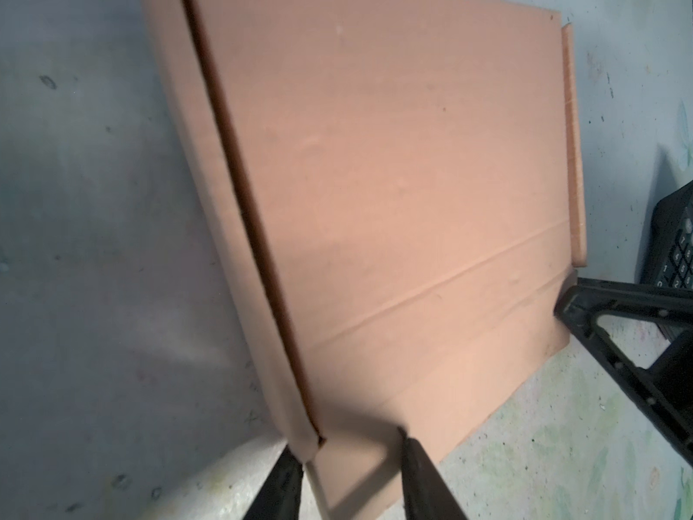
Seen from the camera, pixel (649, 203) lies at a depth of 30.9 cm.
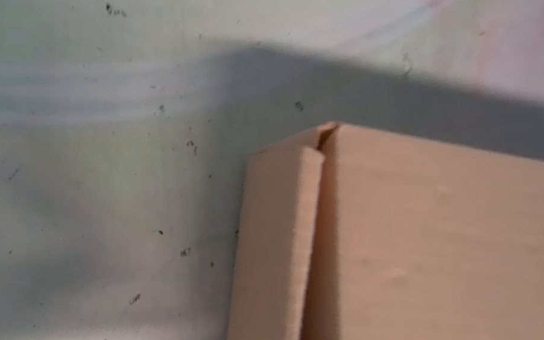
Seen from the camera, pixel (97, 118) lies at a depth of 12.5 cm.
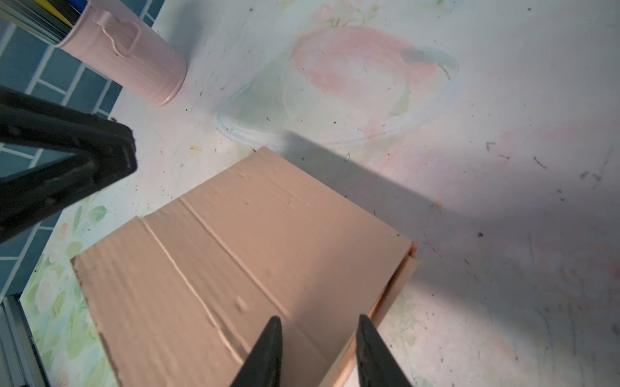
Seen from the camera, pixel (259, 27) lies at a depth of 30.6 cm.
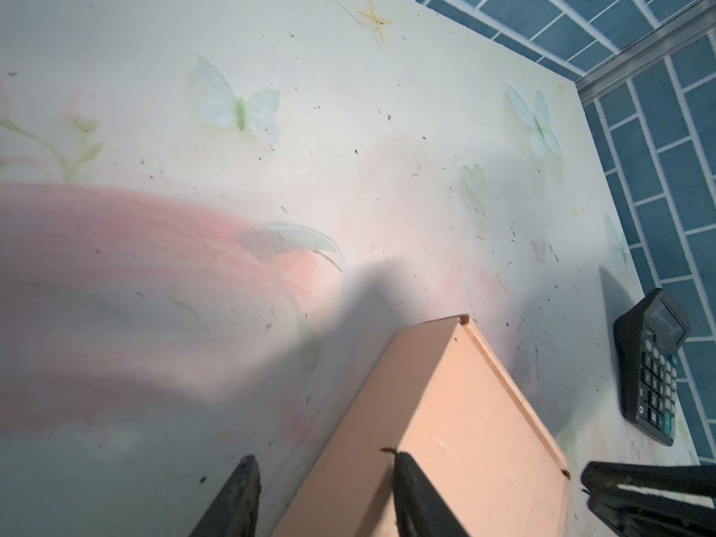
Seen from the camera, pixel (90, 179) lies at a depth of 10.0 cm.
